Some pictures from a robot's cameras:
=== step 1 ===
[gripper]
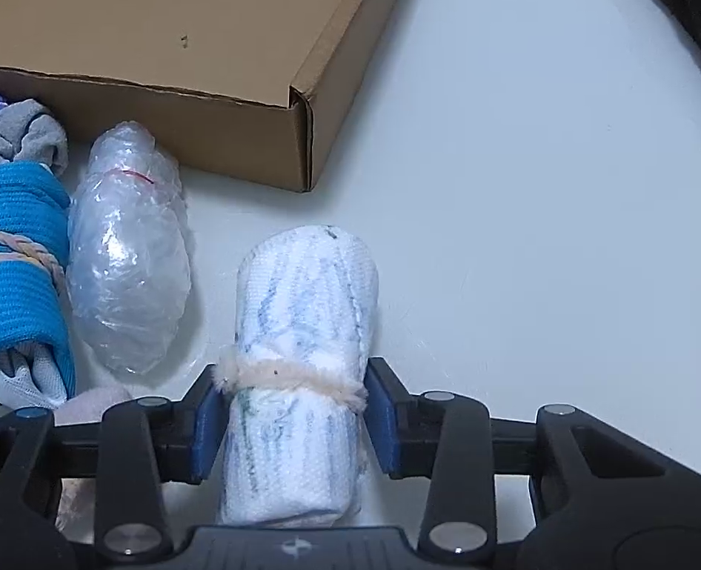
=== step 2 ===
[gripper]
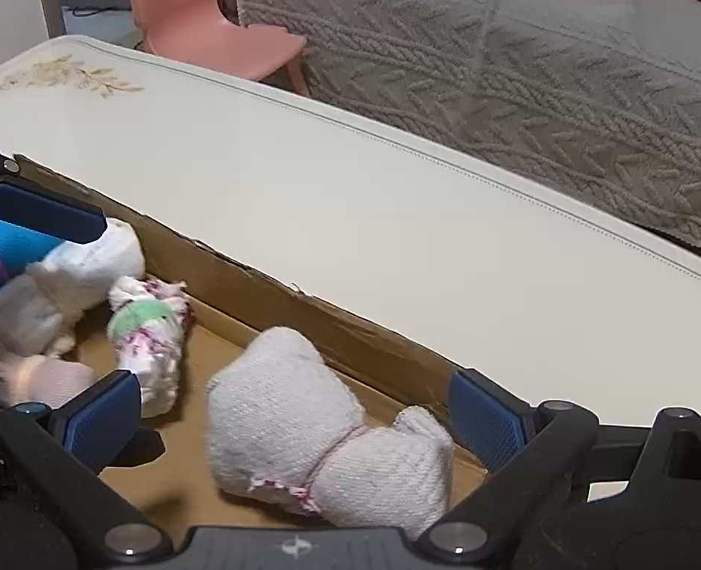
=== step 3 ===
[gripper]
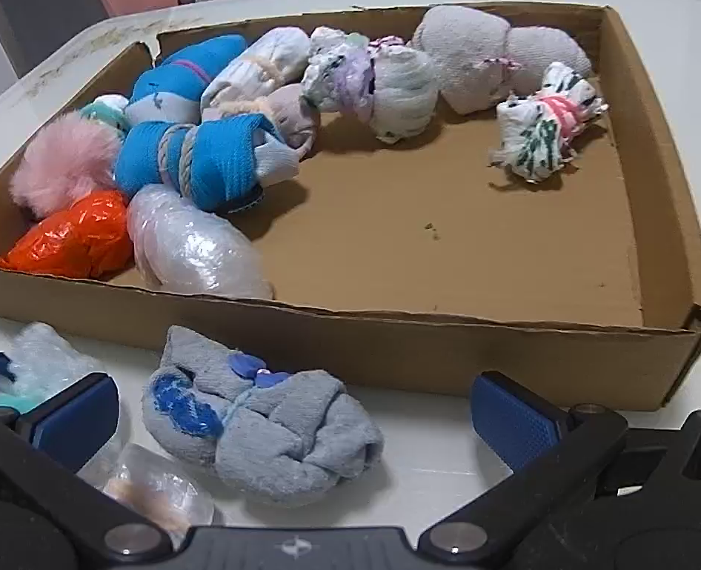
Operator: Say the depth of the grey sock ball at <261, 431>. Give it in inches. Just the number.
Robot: 5.8
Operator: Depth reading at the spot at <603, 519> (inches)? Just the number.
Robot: 2.3
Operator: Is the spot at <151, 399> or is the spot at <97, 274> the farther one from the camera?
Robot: spot at <97, 274>
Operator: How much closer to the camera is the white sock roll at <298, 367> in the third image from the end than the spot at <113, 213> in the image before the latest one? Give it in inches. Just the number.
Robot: 5.2
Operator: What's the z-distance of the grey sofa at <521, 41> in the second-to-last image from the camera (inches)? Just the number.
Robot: 35.0
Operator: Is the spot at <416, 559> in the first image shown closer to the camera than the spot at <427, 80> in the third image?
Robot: yes
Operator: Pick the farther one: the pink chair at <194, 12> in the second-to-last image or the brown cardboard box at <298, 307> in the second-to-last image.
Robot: pink chair
